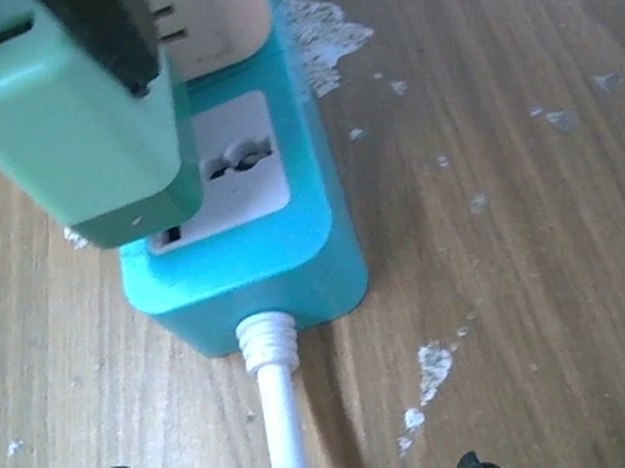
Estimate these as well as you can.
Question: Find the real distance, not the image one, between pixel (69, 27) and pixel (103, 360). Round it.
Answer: 10 centimeters

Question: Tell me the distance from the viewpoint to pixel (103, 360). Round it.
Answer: 17 centimeters

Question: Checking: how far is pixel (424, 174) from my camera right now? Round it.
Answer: 16 centimeters

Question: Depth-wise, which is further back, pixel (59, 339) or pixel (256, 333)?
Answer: pixel (59, 339)

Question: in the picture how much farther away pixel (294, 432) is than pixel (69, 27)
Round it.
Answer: 4 centimeters

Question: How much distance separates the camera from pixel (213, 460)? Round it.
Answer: 14 centimeters

